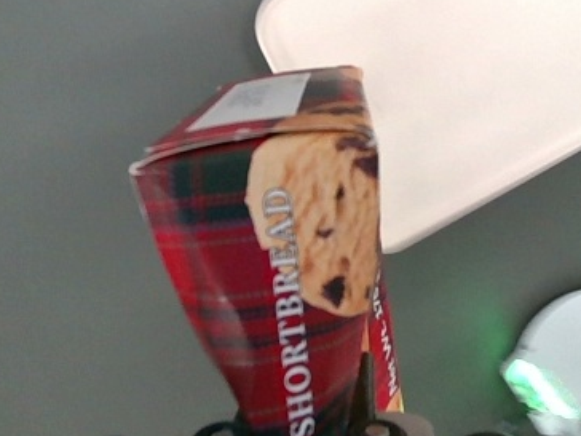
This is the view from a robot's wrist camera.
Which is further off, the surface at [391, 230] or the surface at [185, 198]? the surface at [391, 230]
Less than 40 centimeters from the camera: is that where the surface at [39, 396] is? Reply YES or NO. NO
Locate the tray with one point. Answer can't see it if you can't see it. [509, 90]
